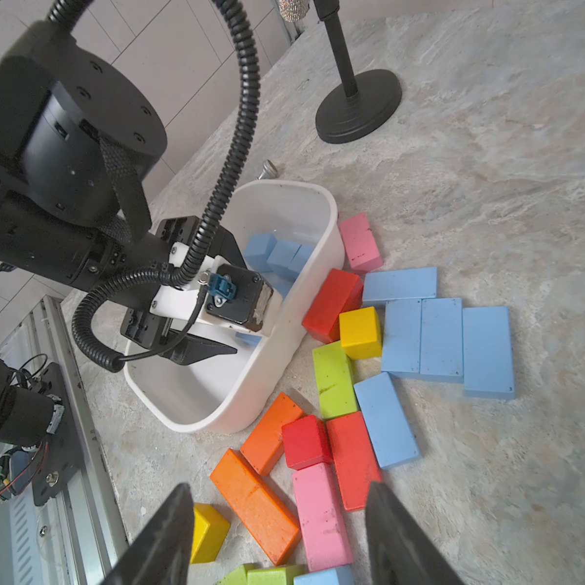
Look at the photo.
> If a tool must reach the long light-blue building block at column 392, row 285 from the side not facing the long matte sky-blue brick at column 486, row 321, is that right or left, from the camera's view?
Left
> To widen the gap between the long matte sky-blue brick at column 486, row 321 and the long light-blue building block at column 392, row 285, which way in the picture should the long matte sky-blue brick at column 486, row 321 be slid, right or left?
Right
